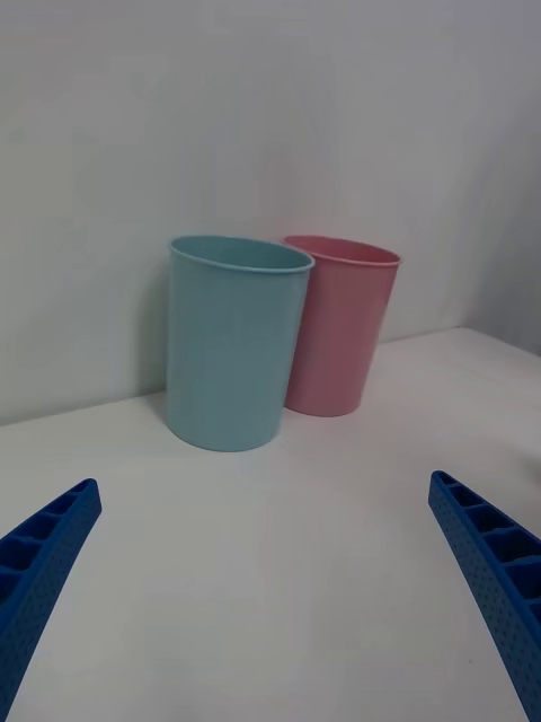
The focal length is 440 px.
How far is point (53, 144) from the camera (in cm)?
43.5
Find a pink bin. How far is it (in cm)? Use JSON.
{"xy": [344, 328], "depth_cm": 56.0}
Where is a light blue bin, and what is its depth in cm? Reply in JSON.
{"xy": [231, 344], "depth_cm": 45.4}
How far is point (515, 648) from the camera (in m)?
0.093
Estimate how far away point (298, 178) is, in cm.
61.5
